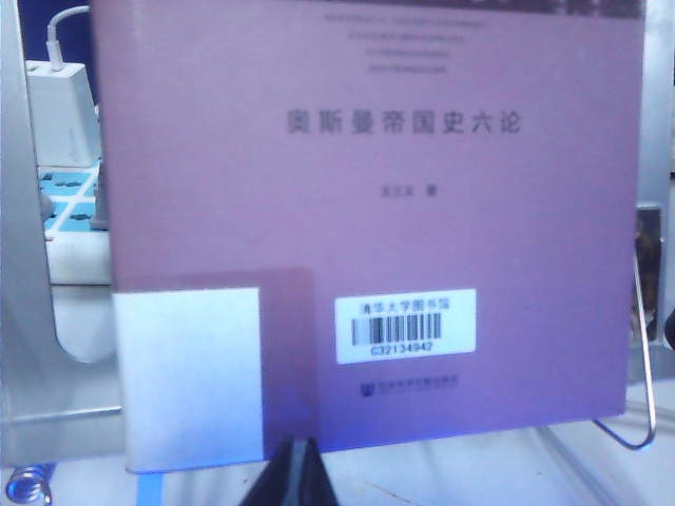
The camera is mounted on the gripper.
Q1. How far do I need to slide sideways to line up with the purple book?
A1. Right 1.5 centimetres

Q2. If the hand keeps moving straight where it points, how far until the fingertips are level with the purple book?
A2. 5.2 centimetres

Q3. Camera frame question: should the TCP go up or down to point at the purple book?
A3. Up

